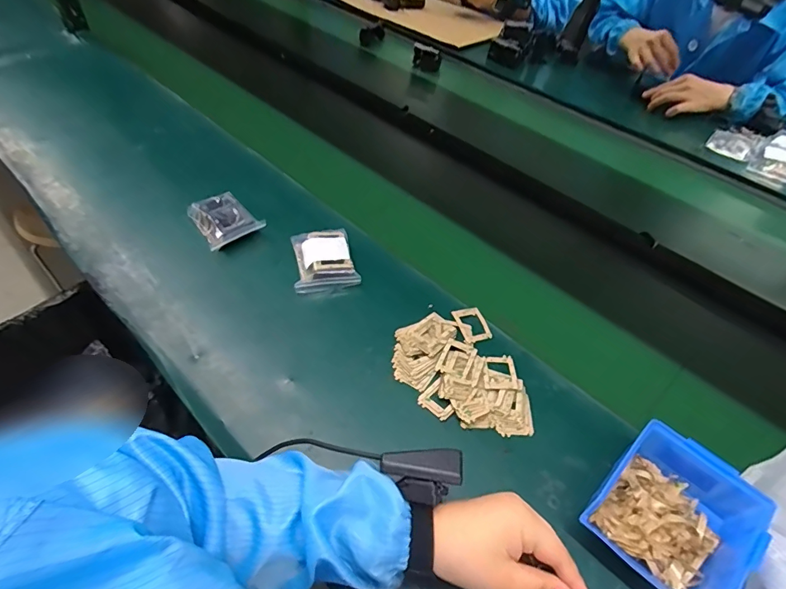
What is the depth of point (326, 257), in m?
0.630
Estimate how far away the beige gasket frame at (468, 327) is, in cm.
59.4
